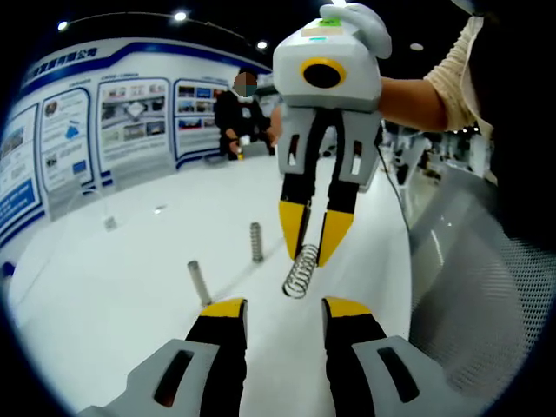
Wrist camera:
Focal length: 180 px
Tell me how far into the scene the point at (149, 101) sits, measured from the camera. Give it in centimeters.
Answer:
142.8 centimeters
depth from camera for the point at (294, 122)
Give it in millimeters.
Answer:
137 millimeters
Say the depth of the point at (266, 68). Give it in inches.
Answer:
110.3 inches
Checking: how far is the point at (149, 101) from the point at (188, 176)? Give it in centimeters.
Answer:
161.6 centimeters
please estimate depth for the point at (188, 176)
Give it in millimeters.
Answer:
863 millimeters
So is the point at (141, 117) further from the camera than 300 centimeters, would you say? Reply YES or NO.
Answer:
NO
